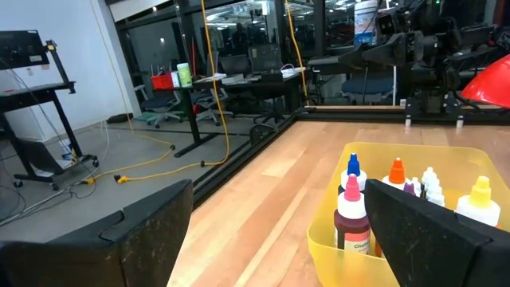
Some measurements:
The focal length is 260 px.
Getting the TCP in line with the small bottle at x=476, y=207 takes seventeen centimetres right and six centimetres down.
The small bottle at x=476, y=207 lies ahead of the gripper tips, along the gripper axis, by eight centimetres.
